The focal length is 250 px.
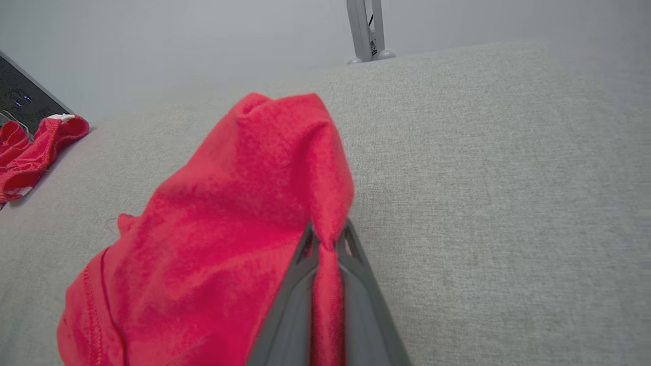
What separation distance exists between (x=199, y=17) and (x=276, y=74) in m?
0.195

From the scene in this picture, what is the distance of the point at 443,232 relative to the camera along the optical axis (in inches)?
5.78

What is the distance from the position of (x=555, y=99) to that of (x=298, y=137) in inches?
8.53

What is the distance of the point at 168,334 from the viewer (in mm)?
121

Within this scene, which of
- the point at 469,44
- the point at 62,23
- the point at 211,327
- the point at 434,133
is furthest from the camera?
the point at 62,23

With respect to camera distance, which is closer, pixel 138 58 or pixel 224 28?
pixel 224 28

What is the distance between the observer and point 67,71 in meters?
0.676

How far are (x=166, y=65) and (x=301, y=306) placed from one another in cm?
79.2

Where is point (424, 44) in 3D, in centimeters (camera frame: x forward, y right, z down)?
(52.6, 21.1, -33.8)

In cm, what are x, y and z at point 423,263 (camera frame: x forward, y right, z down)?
(14.0, 5.5, 3.4)

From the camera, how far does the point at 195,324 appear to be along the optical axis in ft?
0.392

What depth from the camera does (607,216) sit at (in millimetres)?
129

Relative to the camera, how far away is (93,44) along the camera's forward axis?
0.603 metres

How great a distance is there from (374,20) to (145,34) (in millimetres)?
529

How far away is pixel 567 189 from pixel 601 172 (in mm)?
26

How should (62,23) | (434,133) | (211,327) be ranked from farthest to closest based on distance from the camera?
(62,23), (434,133), (211,327)

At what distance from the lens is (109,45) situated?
0.602 metres

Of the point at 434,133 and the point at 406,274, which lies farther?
the point at 434,133

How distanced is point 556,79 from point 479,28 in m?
0.381

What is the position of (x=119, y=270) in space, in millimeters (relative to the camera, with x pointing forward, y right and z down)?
(133, -112, 36)

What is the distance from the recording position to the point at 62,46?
610mm

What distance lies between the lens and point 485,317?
0.119m

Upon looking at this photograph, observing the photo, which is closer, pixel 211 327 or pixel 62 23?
pixel 211 327
